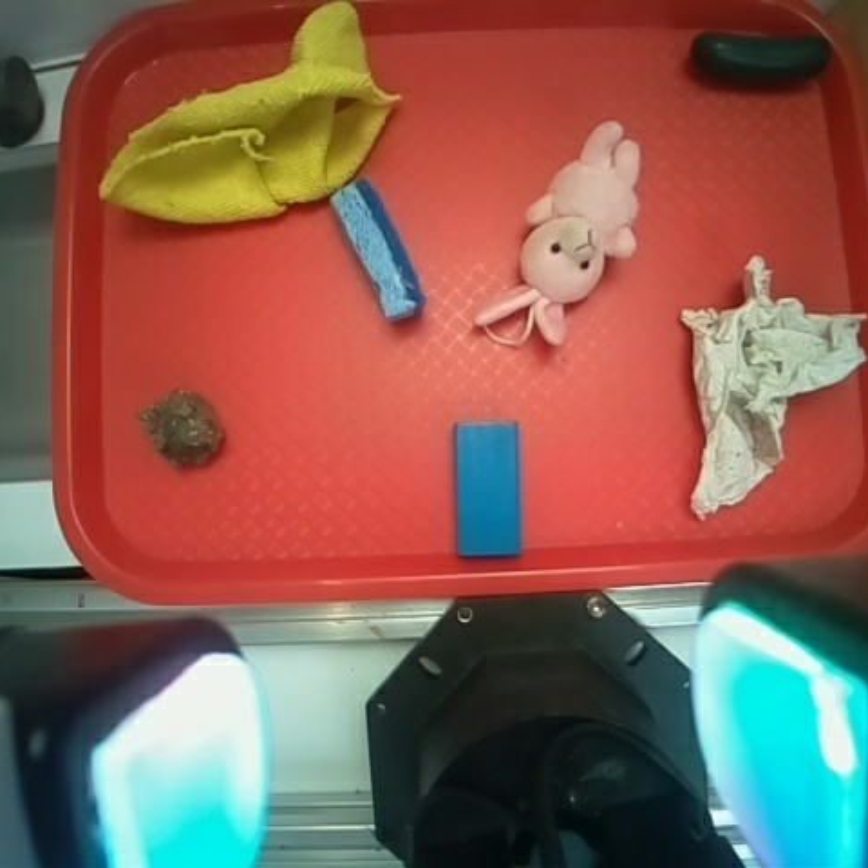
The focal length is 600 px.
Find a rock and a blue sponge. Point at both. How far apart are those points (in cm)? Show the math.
Rock: at (181, 425), depth ≈ 27.2 cm
Blue sponge: at (377, 248), depth ≈ 26.4 cm
Gap across the image ≈ 12.1 cm
Depth gap = 27.2 - 26.4 = 0.8 cm
Straight-line distance = √(gap across the image² + depth gap²) = √(12.1² + 0.8²) = 12.1 cm
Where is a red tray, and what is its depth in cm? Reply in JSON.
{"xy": [478, 561], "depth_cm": 27.2}
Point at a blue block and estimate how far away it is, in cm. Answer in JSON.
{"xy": [485, 489], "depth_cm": 26.8}
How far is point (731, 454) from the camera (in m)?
0.266
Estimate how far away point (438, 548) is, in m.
0.279
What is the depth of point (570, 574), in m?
0.263
